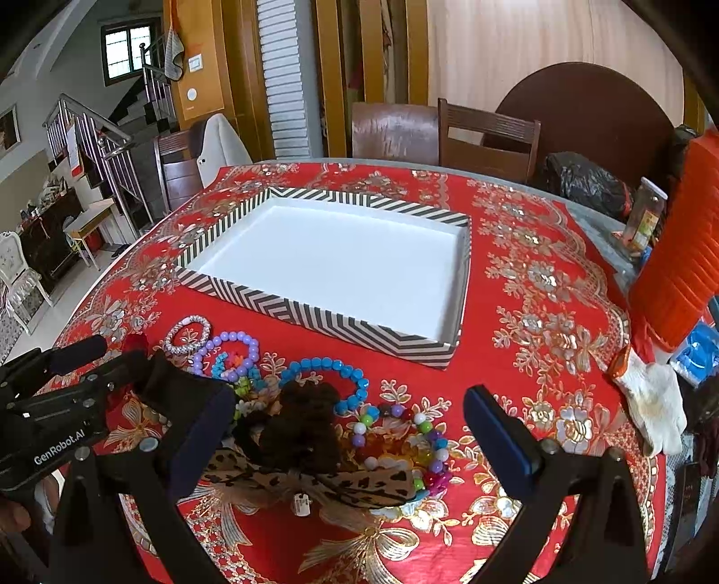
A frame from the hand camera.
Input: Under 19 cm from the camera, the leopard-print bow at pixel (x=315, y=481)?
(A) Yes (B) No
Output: (A) Yes
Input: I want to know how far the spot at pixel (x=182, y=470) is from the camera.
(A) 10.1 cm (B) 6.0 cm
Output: (B) 6.0 cm
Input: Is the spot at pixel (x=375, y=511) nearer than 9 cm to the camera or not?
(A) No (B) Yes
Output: (A) No
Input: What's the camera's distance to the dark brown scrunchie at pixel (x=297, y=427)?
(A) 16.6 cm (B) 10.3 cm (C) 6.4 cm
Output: (A) 16.6 cm
